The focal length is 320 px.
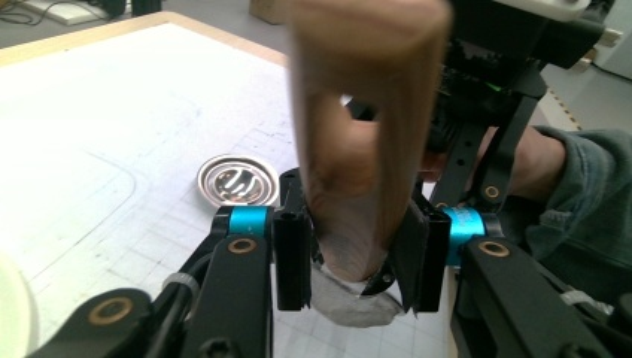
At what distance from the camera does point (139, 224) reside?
0.810 feet

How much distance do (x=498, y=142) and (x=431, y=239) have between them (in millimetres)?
95

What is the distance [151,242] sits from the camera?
0.238m

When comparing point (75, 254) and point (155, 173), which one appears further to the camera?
point (155, 173)

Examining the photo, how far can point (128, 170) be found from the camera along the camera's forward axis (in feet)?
0.932

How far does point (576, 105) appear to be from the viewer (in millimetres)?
3101

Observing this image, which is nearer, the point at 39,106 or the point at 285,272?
the point at 285,272

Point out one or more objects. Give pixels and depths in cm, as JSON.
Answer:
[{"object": "handle", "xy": [358, 134], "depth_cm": 7.2}]

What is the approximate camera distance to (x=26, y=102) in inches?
12.43

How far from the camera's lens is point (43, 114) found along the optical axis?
0.310 metres

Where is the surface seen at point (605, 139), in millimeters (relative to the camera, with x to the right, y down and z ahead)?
(210, -27, 231)

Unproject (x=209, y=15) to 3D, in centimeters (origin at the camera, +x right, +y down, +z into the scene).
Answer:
(-81.8, -125.2, 248.5)

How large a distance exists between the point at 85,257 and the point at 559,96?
402.9cm

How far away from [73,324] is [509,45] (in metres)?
0.141

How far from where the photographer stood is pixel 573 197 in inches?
8.66

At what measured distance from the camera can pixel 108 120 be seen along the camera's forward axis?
0.327m

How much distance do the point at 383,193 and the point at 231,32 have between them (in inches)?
102.58

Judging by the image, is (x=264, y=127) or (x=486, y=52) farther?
(x=264, y=127)
